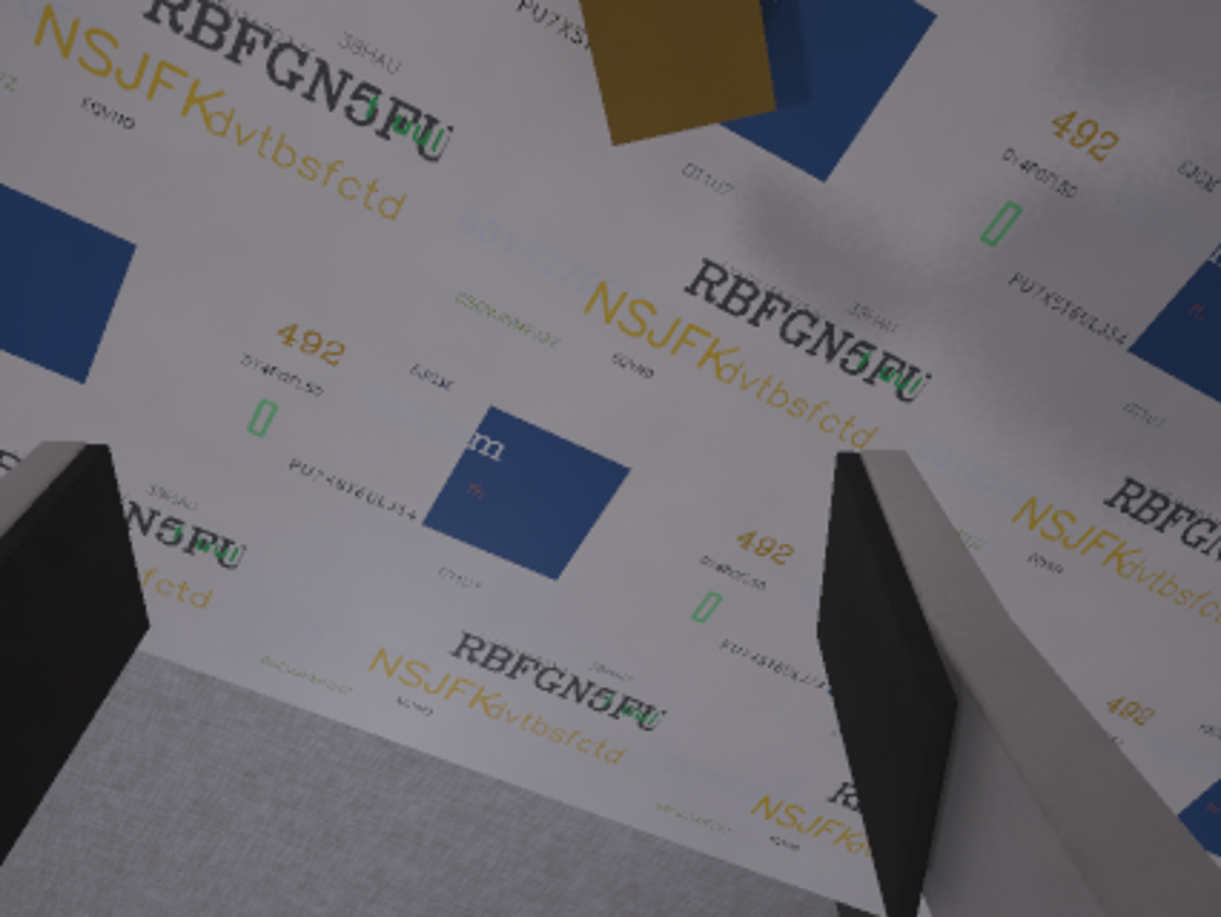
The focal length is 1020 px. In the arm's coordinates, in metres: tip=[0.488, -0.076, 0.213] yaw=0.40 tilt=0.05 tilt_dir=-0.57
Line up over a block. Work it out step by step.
Block: pixel (674, 32)
Where the gripper would land: (558, 31)
Gap right in the image ≈ 0.035 m
Gap up in the image ≈ 0.009 m
Image right, in the arm's axes = (cos(yaw), sin(yaw)) = (cos(0.40), sin(0.40)) = (0.921, 0.389)
Image up, in the arm's axes = (-sin(yaw), cos(yaw)) = (-0.389, 0.921)
Move = gap right × image right + gap up × image up = 0.035 × (0.921, 0.389) + 0.009 × (-0.389, 0.921) = (0.029, 0.022) m
Target = tip + move = (0.488, -0.076) + (0.029, 0.022) = (0.517, -0.054) m
Length of the move = √(0.029² + 0.022²) = 0.036 m
Lined up to begin with (within 0.02 m)? 0.036 ≥ 0.02, so no
